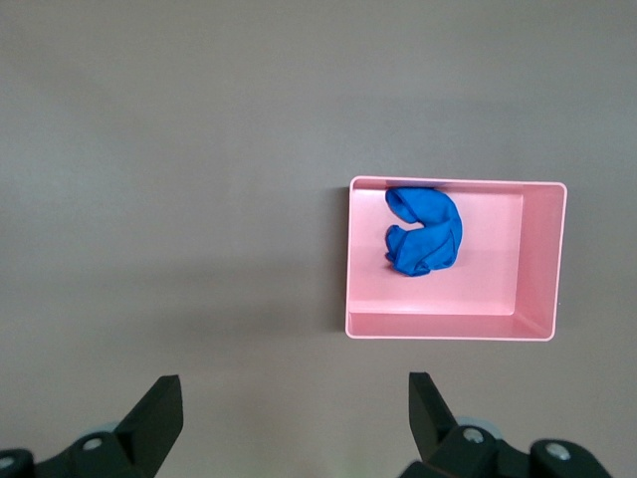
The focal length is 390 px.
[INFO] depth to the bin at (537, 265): 631 mm
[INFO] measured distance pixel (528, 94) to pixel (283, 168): 437 mm
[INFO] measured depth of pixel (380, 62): 643 mm
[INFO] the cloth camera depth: 638 mm
